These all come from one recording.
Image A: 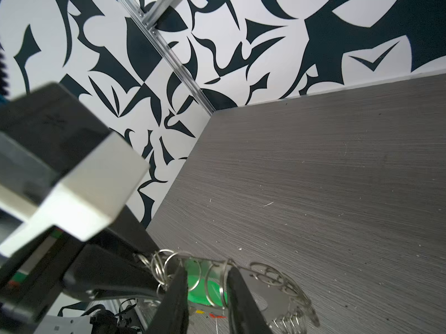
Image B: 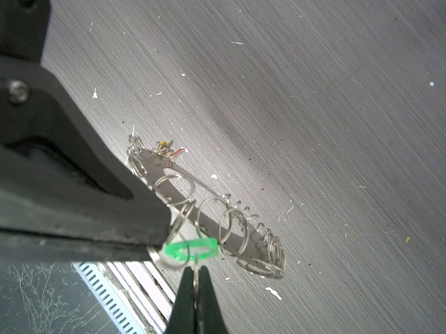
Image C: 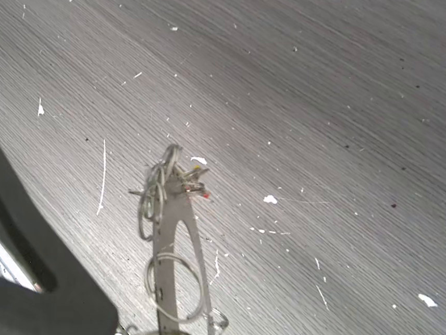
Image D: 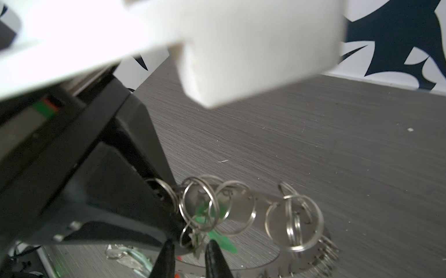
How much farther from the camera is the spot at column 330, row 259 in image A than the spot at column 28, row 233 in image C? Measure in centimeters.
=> 25.5cm.
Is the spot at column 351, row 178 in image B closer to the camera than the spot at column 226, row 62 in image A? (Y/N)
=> Y.
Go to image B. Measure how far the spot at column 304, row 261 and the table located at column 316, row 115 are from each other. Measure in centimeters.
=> 25.7cm.
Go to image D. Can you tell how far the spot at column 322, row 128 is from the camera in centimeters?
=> 46.2cm.
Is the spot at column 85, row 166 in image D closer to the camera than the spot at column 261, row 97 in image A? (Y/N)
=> Y.
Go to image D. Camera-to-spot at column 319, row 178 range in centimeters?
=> 39.9cm.
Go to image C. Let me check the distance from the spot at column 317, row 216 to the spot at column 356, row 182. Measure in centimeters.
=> 4.0cm.
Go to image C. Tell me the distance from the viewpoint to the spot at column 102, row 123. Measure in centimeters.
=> 38.1cm.
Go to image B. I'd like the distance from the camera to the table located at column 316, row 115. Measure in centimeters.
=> 38.0cm.
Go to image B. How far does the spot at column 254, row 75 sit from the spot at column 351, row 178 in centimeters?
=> 25.5cm.
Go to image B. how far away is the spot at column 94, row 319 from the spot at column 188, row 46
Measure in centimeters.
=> 53.2cm.
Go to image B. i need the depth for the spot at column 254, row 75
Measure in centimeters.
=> 36.9cm.
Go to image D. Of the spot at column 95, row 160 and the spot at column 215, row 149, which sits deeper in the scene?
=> The spot at column 215, row 149.
